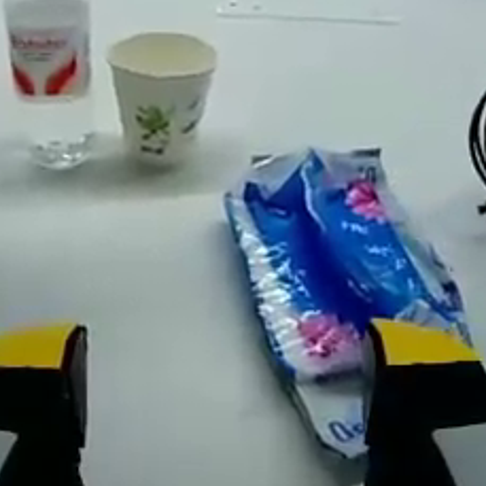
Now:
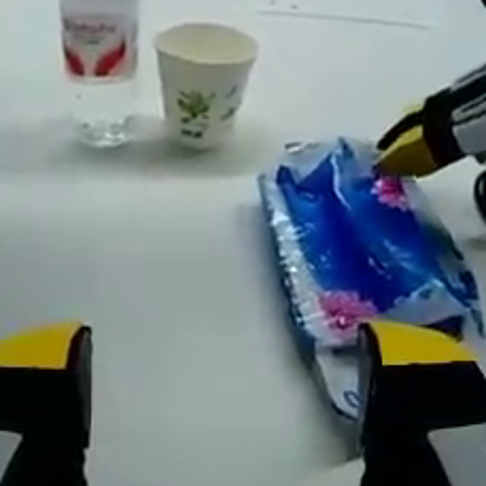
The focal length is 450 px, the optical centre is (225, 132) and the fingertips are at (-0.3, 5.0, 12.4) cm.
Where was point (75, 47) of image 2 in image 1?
[23, 65]
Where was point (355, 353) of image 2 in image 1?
[341, 375]
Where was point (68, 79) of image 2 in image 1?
[19, 99]
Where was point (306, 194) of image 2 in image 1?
[276, 210]
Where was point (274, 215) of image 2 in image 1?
[243, 236]
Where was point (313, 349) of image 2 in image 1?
[292, 379]
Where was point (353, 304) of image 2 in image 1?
[332, 329]
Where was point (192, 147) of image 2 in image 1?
[152, 165]
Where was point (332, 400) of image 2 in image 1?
[316, 432]
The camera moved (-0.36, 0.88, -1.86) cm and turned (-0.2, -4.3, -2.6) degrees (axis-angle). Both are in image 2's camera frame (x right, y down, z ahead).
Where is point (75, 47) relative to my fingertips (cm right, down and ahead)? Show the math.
Match in image 1: (23, 65)
Lens distortion: too large to triangulate
Depth by eye ≈ 28.3 cm
Right of the camera ≈ -9.9 cm
Down from the camera ≈ -5.6 cm
Offset = (right, down, depth) - fingertips = (-9.9, -5.6, 28.3) - (-0.3, 5.0, 12.4) = (-9.6, -10.6, 15.9) cm
Would the fingertips close on that exact spot? no
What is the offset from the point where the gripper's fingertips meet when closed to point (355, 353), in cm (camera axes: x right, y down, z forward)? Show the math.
Match in image 1: (341, 375)
Lens distortion: too large to triangulate
Depth by eye ≈ 20.7 cm
Right of the camera ≈ 6.8 cm
Down from the camera ≈ 11.5 cm
Offset = (right, down, depth) - fingertips = (6.8, 11.5, 20.7) - (-0.3, 5.0, 12.4) = (7.1, 6.5, 8.3) cm
Would the fingertips close on that exact spot? no
